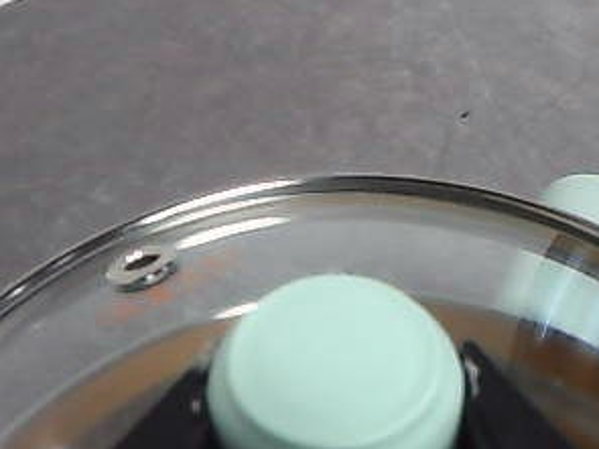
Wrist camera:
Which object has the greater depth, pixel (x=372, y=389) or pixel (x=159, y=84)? Pixel (x=159, y=84).
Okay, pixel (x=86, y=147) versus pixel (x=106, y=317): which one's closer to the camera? Pixel (x=106, y=317).
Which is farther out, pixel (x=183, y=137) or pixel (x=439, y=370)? Pixel (x=183, y=137).
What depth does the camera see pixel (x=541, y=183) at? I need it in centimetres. Around 44.4 centimetres.
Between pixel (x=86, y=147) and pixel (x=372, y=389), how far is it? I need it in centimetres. Around 39.3 centimetres.
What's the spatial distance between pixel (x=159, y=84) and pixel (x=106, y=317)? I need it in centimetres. Around 36.1 centimetres.
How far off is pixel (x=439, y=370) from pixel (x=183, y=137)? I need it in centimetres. Around 38.6 centimetres.
